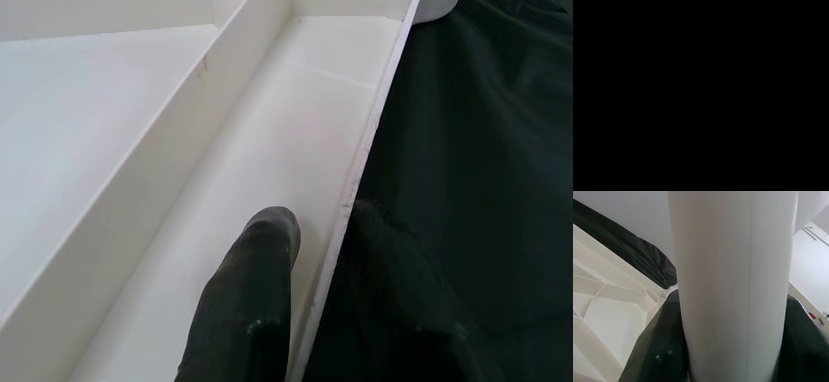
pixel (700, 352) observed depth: 5.9 centimetres
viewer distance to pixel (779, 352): 6.0 centimetres
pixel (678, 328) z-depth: 6.1 centimetres
